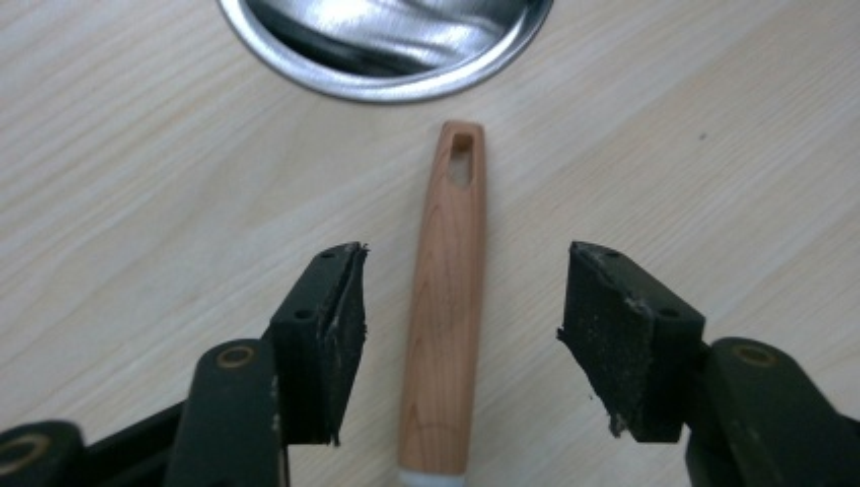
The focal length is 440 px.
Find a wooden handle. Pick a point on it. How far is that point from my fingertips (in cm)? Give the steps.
Where the fingertips would meet: at (467, 273), depth ≈ 11.4 cm
Wooden handle: at (443, 305), depth ≈ 14.8 cm
Ahead = object depth − fingertip depth = 14.8 − 11.4 = 3.4 cm
Right of the fingertips ≈ -0.5 cm
Down from the fingertips ≈ 1.3 cm
Distance = √(ahead² + right² + down²) = √(3.4² + (-0.5)² + 1.3²) = 3.7 cm
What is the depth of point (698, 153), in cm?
18.0
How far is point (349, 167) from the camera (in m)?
0.169
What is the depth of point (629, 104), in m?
0.182
